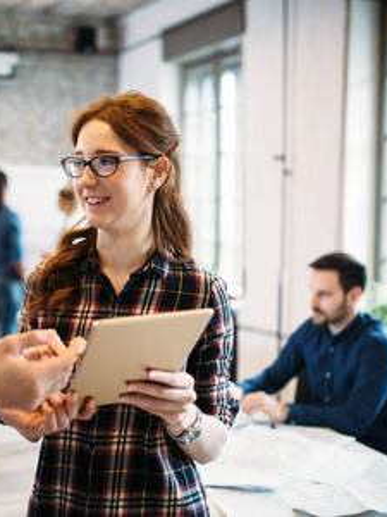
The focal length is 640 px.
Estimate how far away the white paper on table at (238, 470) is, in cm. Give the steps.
Endpoints: (198, 469), (277, 470)
Real span ≈ 23.7 cm
Span in the image = √((277 − 198)² + (470 − 469)²) = 79 px
Distance from the camera = focal length × real span / span in the image = 640 × 23.7 / 79 = 192.0 cm
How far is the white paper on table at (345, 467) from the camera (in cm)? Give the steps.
Endpoints: (308, 478), (374, 457)
Real span ≈ 22.1 cm
Span in the image = √((374 − 308)² + (478 − 457)²) = 69 px
Distance from the camera = focal length × real span / span in the image = 640 × 22.1 / 69 = 205.0 cm
